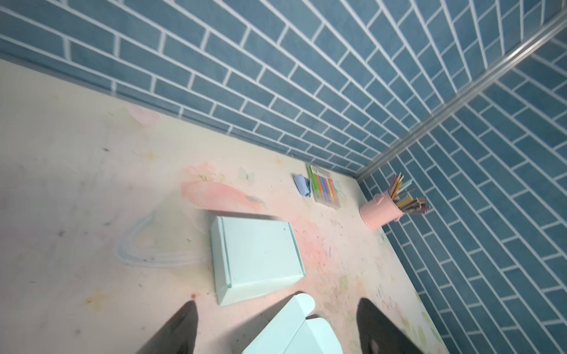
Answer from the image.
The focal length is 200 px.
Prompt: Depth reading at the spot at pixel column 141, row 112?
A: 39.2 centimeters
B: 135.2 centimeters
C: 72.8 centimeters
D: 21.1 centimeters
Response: A: 39.2 centimeters

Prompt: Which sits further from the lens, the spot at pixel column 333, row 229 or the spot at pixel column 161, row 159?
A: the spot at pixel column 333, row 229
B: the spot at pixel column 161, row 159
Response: A: the spot at pixel column 333, row 229

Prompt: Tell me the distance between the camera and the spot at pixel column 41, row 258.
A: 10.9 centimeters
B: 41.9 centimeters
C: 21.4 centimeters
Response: C: 21.4 centimeters

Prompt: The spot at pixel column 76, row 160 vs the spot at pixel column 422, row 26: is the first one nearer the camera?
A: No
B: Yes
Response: B: Yes

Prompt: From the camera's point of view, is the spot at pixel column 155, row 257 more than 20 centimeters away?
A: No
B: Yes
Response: B: Yes

